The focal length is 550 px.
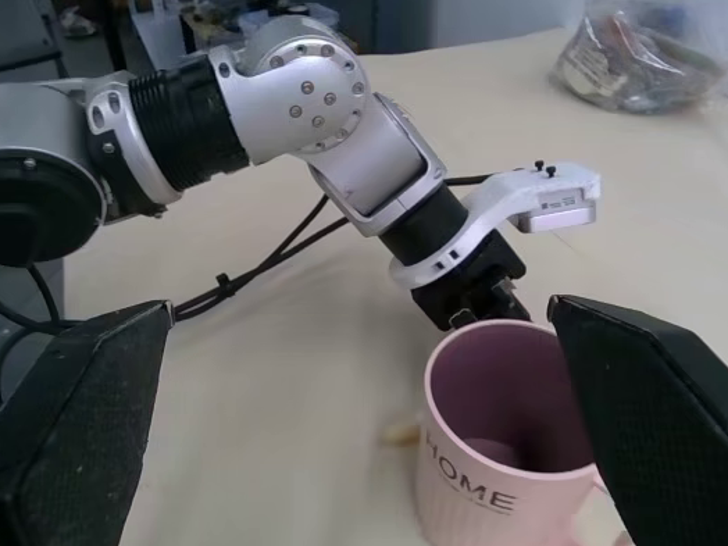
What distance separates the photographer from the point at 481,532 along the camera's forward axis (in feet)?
0.76

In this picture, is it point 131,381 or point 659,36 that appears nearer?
point 131,381

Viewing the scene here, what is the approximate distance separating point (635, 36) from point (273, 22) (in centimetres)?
54.2

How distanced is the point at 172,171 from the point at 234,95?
45 mm

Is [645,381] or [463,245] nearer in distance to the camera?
[645,381]

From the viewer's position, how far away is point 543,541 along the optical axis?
24.7cm

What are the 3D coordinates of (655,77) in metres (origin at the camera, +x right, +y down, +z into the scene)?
(0.340, -0.230, 0.648)

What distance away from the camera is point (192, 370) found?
13.94 inches

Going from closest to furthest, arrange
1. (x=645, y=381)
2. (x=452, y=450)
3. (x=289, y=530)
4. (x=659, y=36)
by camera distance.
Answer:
1. (x=645, y=381)
2. (x=452, y=450)
3. (x=289, y=530)
4. (x=659, y=36)

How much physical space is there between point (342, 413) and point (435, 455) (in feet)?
0.39

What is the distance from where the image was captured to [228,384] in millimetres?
346

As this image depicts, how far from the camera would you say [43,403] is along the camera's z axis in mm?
62

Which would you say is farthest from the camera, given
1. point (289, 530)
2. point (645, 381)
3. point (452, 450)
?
point (289, 530)

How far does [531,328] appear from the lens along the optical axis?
24.8cm

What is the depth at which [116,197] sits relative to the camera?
0.25m

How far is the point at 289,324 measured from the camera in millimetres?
386

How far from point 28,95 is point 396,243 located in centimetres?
19.3

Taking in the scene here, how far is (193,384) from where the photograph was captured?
34.6 cm

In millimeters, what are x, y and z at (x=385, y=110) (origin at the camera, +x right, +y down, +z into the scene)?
(11, -84, 282)

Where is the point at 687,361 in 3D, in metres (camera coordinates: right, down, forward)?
(0.041, 0.011, 0.072)

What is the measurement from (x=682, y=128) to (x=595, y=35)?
15.4 cm

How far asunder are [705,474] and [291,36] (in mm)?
237

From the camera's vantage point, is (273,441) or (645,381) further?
(273,441)
